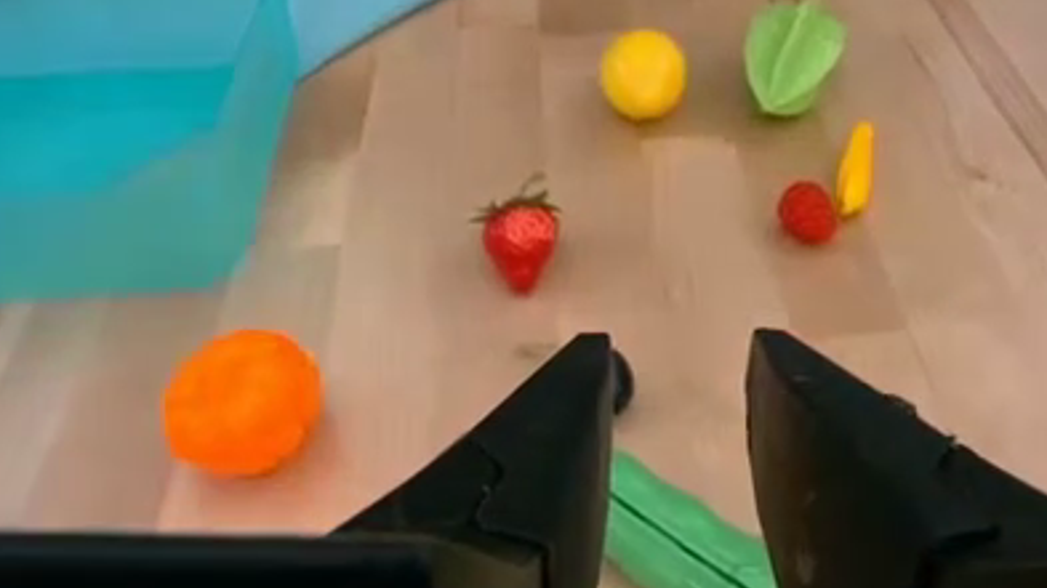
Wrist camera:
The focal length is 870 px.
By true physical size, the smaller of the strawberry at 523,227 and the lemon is the strawberry.
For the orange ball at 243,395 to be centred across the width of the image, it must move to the right.
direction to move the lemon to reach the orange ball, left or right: left
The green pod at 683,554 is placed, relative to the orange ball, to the right in this shot.
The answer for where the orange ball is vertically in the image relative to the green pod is up.
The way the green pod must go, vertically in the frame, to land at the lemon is up.
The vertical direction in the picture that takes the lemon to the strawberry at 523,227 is down.
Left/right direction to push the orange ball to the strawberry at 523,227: right.
